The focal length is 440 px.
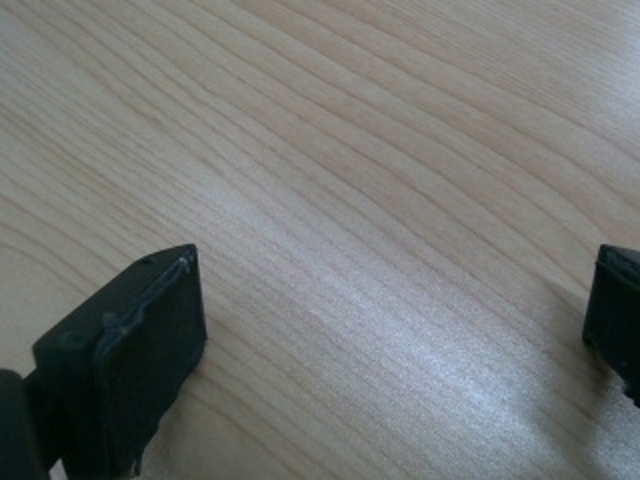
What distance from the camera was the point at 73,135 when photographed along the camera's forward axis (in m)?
0.135

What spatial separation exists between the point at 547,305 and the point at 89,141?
135 mm

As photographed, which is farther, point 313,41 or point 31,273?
point 313,41

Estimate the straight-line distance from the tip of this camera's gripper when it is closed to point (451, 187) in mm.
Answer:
28

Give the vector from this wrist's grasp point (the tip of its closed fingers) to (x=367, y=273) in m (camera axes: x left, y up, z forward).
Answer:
(0.006, -0.002, -0.004)

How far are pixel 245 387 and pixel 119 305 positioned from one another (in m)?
0.041

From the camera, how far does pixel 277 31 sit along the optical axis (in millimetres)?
151

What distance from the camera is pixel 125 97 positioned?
141 mm

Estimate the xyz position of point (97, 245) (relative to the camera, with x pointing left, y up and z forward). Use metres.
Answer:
(0.057, -0.001, 0.117)

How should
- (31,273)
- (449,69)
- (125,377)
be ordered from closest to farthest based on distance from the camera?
1. (125,377)
2. (31,273)
3. (449,69)

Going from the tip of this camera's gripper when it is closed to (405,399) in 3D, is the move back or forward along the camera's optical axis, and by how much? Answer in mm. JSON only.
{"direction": "back", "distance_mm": 18}

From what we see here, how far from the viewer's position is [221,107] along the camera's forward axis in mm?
136

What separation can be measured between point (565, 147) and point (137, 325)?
0.118 m

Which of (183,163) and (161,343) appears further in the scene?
(183,163)

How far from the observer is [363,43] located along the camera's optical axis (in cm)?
14.5

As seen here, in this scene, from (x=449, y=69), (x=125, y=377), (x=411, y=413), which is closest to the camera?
(x=125, y=377)

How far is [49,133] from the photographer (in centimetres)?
13.6

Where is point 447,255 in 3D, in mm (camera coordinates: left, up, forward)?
(-32, -4, 107)

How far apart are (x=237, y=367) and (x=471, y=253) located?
0.063 meters

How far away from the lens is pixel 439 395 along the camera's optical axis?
9.3 centimetres

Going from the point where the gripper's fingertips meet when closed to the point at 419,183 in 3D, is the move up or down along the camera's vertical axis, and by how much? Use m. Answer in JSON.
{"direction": "up", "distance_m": 0.022}

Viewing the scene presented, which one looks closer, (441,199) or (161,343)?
(161,343)

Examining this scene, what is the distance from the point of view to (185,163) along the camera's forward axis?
12.7cm

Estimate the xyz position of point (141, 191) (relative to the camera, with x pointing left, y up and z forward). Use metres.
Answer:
(0.049, 0.014, 0.124)

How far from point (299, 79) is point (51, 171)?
0.077 metres

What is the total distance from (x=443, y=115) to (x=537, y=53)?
44mm

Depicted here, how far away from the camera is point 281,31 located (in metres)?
0.151
